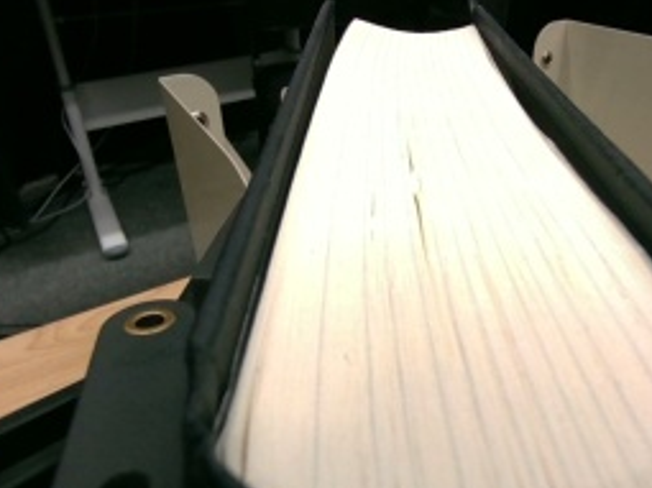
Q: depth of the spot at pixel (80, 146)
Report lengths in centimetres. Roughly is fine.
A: Approximately 176 cm.
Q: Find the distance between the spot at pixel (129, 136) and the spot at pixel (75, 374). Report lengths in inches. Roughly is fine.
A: It's about 75 in.
